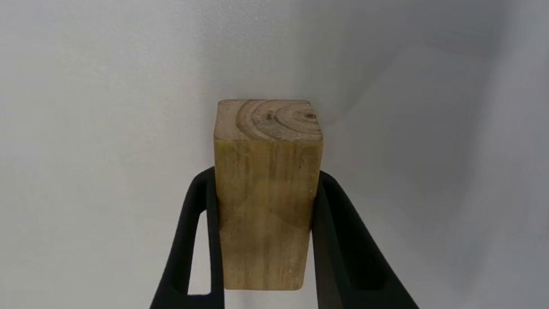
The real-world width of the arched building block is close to 2.8 centimetres.
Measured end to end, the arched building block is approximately 6.5 centimetres.
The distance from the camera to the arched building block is 10.7 centimetres.
